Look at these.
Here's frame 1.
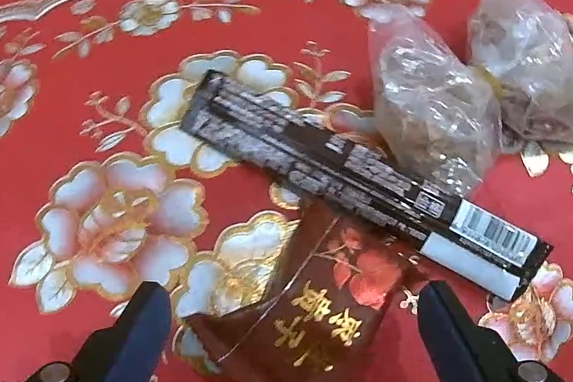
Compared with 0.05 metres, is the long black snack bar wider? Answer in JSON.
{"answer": false}
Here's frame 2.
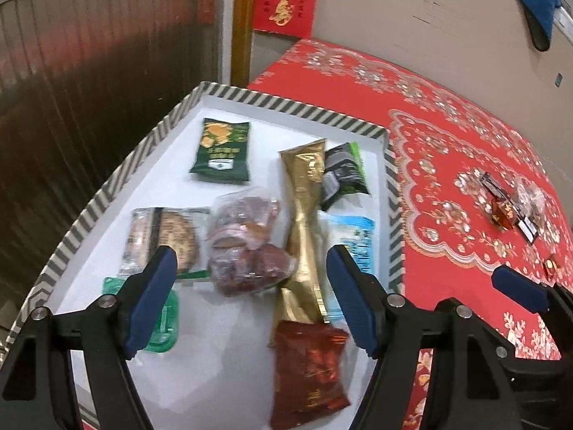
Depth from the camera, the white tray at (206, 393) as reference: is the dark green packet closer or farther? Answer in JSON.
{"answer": "farther"}
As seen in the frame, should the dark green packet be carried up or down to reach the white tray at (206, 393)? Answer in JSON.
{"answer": "down"}
